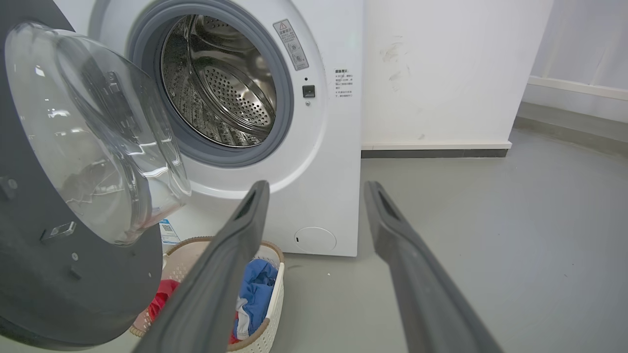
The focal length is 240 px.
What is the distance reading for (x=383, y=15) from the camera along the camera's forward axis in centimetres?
83.1

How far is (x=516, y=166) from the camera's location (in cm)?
99.3

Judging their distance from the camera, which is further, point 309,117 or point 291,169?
point 291,169

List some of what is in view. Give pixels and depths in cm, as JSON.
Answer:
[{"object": "door", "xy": [59, 294], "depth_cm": 17.3}]

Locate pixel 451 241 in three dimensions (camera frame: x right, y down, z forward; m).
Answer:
(0.421, 0.203, 0.718)

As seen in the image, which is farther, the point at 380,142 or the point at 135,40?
the point at 380,142

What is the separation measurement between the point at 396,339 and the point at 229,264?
590mm

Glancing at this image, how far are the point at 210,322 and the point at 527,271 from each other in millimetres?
842

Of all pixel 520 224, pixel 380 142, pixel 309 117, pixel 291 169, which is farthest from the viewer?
pixel 380 142

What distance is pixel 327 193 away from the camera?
55.3 cm

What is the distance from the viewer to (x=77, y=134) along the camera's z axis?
229 millimetres

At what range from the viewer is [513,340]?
489mm

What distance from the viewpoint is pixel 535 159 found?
1.021m

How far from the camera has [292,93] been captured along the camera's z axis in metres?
0.457

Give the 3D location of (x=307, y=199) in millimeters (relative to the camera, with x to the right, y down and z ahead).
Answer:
(-8, 59, 571)

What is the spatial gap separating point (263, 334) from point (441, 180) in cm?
85.1

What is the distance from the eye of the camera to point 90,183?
0.234 meters

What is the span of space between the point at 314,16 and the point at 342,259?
59.9 cm
